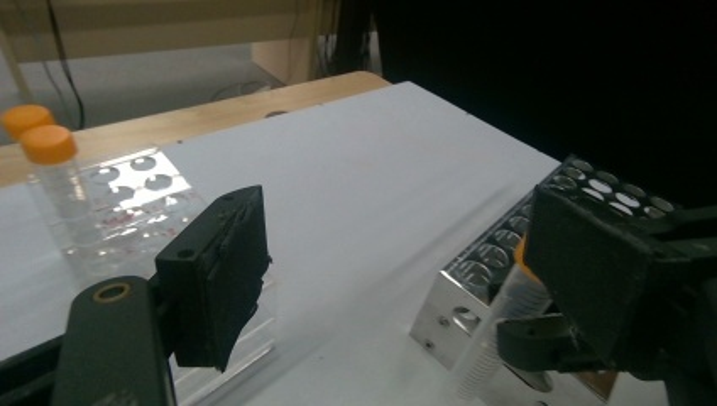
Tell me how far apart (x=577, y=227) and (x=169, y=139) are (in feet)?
1.48

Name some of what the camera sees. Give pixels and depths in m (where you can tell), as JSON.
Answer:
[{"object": "metal rack", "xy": [474, 273], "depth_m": 0.225}, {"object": "held tube", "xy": [484, 351]}]

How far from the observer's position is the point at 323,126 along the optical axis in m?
0.47

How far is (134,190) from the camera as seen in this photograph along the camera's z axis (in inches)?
9.30

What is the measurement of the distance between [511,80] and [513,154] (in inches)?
27.66

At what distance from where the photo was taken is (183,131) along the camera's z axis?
0.45m

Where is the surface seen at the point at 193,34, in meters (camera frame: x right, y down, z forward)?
(-0.645, -0.660, 1.431)

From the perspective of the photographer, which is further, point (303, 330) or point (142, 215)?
point (303, 330)

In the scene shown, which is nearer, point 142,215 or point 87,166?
point 142,215

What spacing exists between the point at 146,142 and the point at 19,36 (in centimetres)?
114.7

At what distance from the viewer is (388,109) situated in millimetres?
541

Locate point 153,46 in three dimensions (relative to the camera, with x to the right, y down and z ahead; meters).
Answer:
(-0.769, -0.587, 1.367)

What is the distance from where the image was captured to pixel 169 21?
135.1cm

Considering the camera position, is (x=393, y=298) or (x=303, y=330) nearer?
(x=303, y=330)

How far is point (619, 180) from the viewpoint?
338mm

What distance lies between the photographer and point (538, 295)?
0.472ft

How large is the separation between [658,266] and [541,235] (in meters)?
0.03

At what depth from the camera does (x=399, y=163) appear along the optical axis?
1.436ft
